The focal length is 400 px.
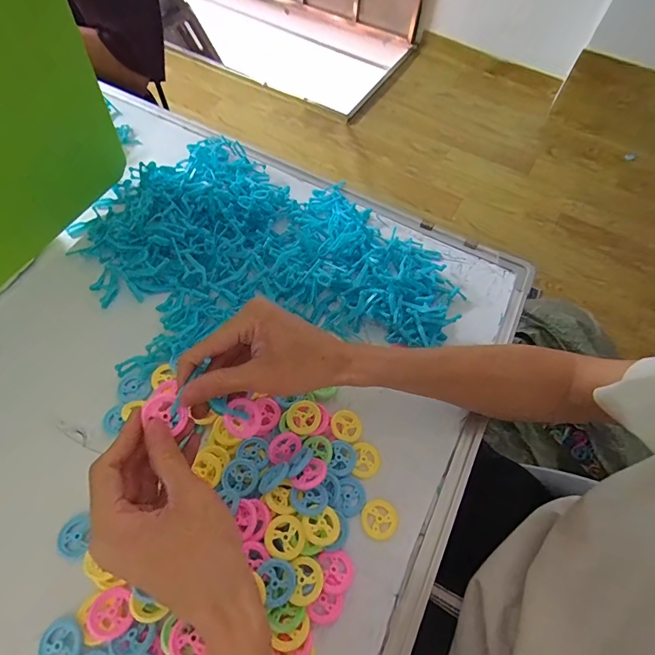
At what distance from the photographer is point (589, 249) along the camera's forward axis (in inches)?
47.37

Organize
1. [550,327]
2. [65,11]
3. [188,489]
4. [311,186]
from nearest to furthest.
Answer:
[188,489]
[65,11]
[311,186]
[550,327]

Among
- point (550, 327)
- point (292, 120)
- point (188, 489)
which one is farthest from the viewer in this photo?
point (292, 120)

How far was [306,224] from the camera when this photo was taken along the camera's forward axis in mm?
472

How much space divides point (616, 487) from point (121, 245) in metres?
0.506

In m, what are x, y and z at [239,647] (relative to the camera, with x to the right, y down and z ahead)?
(-0.045, 0.164, 0.205)

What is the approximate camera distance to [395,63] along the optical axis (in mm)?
1714

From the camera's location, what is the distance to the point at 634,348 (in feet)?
3.493

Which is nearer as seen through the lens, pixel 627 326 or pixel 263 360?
pixel 263 360

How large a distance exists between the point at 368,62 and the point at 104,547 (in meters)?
2.100

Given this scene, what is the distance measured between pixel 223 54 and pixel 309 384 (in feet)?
8.660

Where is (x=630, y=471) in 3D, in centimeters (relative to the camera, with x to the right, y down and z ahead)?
(22.2, 10.5, 29.4)

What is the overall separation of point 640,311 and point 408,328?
1066 millimetres

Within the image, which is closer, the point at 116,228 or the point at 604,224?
the point at 116,228

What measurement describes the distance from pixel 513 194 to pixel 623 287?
0.434 m

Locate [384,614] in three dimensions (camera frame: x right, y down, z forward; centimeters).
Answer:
(4.1, 21.0, 29.3)

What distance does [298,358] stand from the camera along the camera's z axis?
0.940ft

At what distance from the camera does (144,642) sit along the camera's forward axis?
267 millimetres

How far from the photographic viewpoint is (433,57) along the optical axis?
1.549 meters

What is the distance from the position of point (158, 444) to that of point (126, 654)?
142 mm

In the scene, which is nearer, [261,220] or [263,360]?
[263,360]

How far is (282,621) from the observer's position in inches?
11.01

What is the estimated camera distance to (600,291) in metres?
1.155
